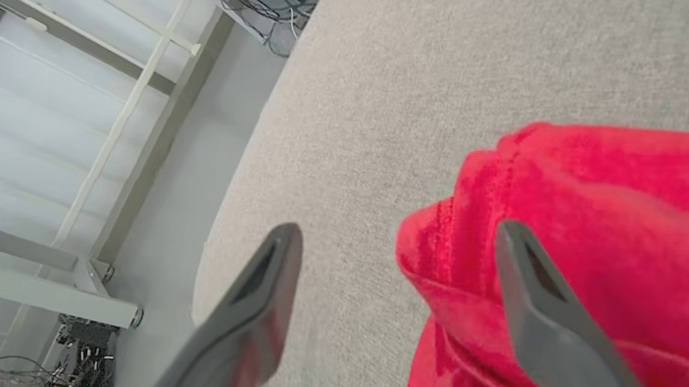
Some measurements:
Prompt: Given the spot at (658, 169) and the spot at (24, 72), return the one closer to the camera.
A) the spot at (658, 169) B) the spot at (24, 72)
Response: A

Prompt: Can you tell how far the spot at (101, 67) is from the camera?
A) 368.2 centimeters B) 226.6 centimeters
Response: B

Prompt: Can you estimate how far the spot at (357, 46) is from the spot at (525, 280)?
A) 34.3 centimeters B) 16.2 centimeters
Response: A

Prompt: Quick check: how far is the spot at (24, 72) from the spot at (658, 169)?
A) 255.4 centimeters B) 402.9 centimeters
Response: A

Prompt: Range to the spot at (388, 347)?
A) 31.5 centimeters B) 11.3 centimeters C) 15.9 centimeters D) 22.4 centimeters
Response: D

